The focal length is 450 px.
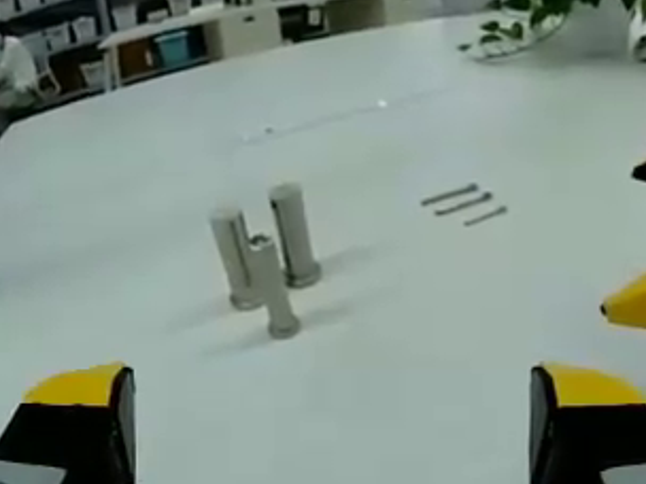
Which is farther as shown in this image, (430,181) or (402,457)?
(430,181)

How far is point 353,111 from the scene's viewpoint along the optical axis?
1.853ft

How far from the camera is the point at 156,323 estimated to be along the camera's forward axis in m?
0.274

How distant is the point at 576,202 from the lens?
1.055 feet

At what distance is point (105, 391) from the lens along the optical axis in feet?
0.299

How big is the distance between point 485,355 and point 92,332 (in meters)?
0.242

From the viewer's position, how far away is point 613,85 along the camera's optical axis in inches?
21.61

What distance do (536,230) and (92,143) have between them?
0.616m

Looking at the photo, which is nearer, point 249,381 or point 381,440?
point 381,440

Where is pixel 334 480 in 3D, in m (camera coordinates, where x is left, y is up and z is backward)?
(-0.005, -0.105, -0.177)

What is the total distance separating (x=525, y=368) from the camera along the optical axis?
208 mm

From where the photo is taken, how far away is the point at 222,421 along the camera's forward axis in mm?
209

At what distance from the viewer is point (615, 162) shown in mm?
364

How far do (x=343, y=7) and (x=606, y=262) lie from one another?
11.674ft

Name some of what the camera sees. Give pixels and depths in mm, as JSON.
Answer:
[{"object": "metal pins", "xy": [264, 251], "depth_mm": 226}, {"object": "cotter pins", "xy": [462, 202], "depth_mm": 349}]

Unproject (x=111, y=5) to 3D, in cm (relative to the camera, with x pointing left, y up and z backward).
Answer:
(229.2, 245.4, -394.5)

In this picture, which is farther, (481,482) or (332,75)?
(332,75)

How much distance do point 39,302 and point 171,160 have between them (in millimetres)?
259
